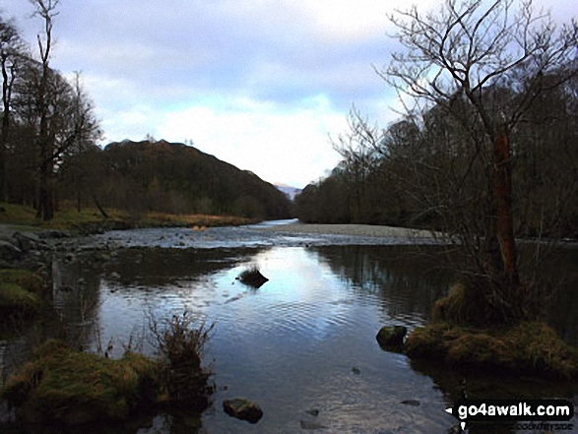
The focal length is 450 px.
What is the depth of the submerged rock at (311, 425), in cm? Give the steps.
Edge pixels: (300, 426), (326, 427)
Real size ≈ 29.9 cm
Size in pixels = √((326 - 300)² + (427 - 426)²) = 26 px
Distance = focal length · real size / size in pixels = 450 · 29.9 / 26 = 517.5 cm
